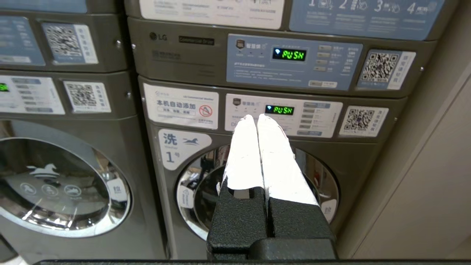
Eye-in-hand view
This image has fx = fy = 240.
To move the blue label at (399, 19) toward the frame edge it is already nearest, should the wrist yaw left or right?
left
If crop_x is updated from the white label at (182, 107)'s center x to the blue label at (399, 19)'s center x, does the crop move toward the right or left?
right
